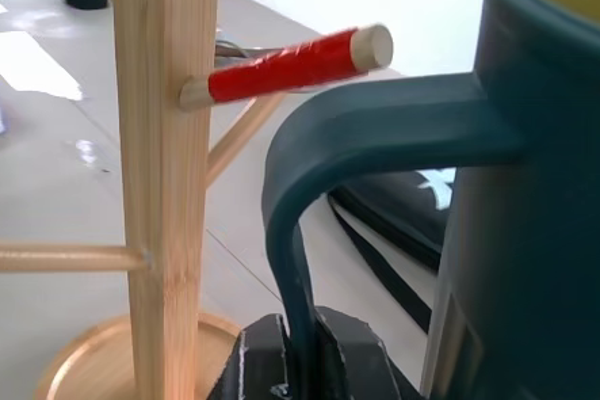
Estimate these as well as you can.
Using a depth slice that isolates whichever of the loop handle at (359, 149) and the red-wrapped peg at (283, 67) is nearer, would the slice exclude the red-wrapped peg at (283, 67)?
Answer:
yes
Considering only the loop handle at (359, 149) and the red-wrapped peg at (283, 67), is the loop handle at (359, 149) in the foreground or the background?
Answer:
the foreground
